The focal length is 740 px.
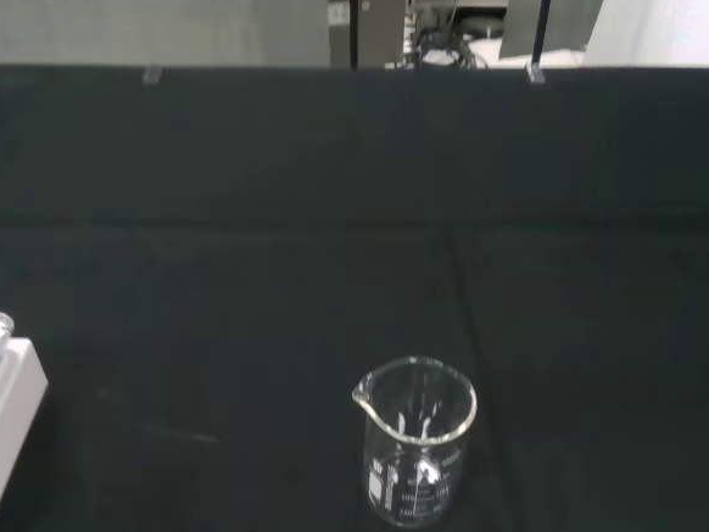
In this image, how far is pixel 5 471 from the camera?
50.7 centimetres

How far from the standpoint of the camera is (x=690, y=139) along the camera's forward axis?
2.883 ft

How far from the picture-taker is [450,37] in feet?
8.42

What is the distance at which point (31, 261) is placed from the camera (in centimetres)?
68.3

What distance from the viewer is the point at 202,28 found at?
1904 mm

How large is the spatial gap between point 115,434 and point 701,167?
2.200ft

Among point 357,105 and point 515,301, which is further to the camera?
point 357,105

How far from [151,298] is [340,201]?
223 millimetres

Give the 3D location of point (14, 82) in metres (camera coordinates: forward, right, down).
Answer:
(0.933, -0.424, -0.229)

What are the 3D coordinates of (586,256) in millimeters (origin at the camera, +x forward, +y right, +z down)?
(712, 221, -9)

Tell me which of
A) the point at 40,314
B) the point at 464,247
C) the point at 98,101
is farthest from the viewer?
the point at 98,101

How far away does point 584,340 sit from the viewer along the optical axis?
62.7 cm

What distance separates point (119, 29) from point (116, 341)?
1503mm

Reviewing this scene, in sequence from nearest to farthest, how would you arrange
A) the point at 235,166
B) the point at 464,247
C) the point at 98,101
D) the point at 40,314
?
the point at 40,314, the point at 464,247, the point at 235,166, the point at 98,101

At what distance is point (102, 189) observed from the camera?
771 millimetres

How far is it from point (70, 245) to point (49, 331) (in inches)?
4.48

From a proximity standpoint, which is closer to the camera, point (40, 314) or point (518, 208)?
point (40, 314)

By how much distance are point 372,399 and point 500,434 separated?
139 millimetres

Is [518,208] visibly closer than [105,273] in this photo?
No

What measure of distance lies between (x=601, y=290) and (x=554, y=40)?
162.8 cm

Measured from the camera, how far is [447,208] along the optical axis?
76.3cm

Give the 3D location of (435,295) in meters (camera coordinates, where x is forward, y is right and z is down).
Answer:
(0.664, 0.072, 0.026)

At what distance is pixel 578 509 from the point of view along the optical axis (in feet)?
1.66
